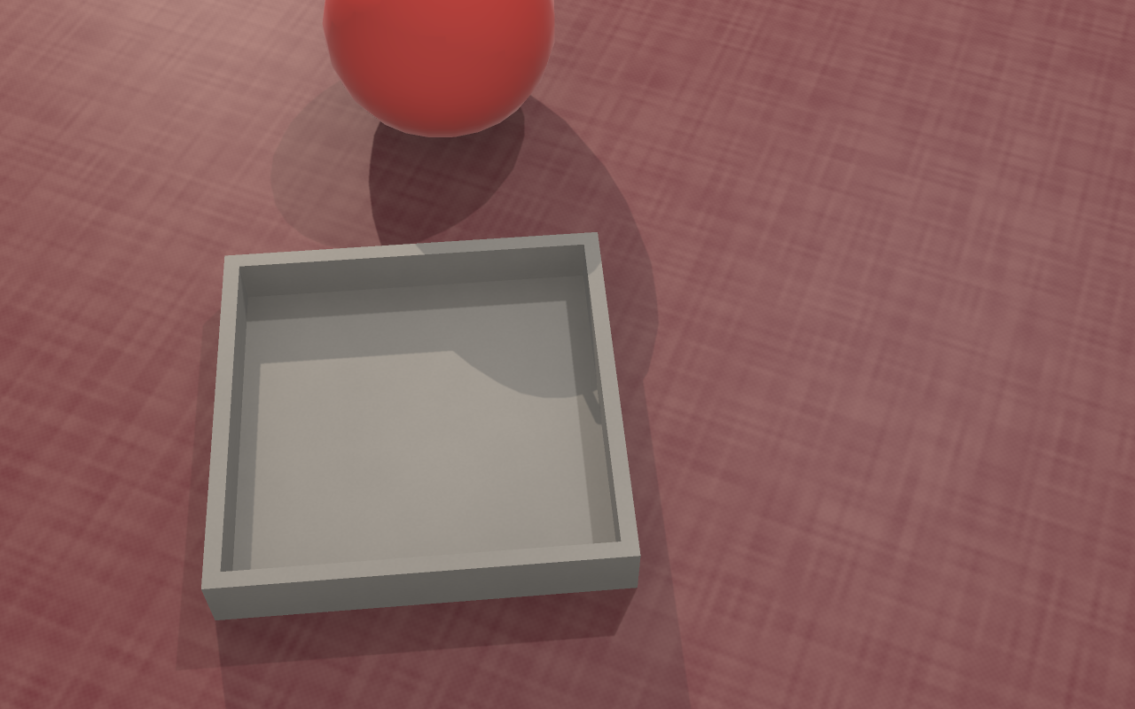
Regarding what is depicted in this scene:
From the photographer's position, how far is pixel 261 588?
0.330m

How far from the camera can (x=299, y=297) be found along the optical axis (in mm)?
396

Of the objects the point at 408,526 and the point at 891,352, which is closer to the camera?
the point at 408,526

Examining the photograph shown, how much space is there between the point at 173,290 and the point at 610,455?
13.9 centimetres

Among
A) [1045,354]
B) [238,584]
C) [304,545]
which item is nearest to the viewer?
[238,584]

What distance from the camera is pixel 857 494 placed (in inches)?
14.28

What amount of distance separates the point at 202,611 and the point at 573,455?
0.325ft

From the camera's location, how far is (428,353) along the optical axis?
385mm

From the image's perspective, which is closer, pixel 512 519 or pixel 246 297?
pixel 512 519

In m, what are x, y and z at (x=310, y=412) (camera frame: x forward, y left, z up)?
(0.373, 0.067, -0.015)

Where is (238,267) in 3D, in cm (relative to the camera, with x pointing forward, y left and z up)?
(38.5, 8.9, 2.4)

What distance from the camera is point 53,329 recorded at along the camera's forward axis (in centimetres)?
39.2

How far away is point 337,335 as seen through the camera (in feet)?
1.273

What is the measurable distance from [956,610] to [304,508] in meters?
0.162

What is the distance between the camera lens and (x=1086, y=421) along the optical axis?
0.376 m

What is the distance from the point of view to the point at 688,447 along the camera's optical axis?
0.371 m

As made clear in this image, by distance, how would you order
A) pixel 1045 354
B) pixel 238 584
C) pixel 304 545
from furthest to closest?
pixel 1045 354, pixel 304 545, pixel 238 584

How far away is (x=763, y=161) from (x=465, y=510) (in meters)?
0.150

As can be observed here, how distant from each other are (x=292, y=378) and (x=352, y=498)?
0.136 feet

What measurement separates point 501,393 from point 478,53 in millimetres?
95

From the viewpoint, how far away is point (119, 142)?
0.435m

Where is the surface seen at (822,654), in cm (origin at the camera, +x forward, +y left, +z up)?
(33.7, -6.0, -7.1)
